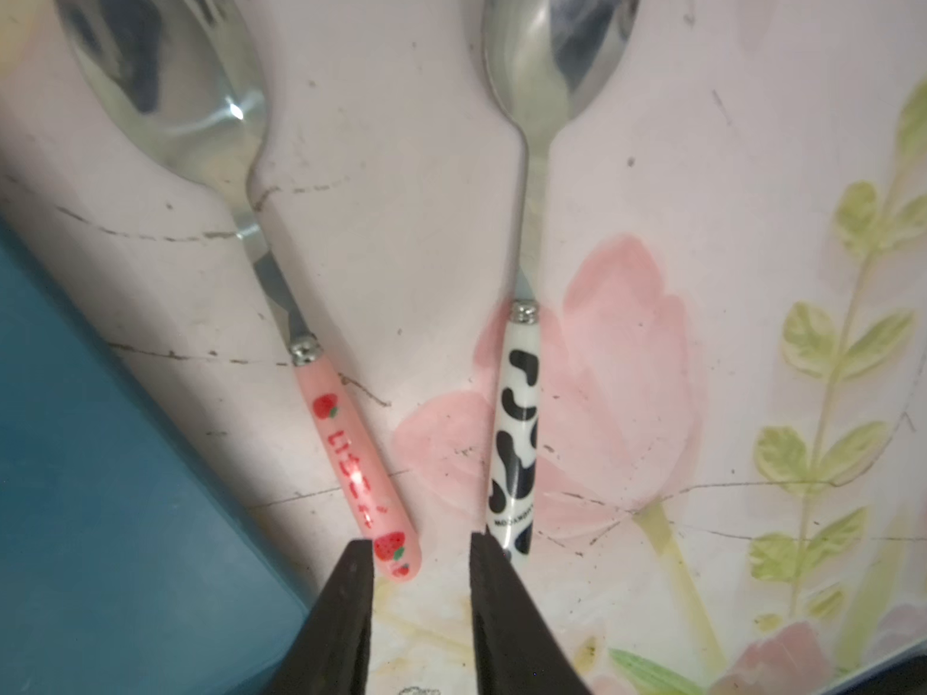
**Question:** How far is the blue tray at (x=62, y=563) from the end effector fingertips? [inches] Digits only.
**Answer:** 4.6

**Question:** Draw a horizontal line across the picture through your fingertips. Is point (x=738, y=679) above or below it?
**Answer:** below

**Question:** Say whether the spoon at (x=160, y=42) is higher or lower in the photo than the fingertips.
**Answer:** higher

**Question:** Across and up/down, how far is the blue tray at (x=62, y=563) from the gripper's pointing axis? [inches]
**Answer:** 4.4 left and 1.1 down

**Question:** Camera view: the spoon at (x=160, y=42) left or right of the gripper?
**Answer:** left

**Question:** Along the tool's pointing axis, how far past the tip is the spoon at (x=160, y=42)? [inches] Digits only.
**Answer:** 1.3

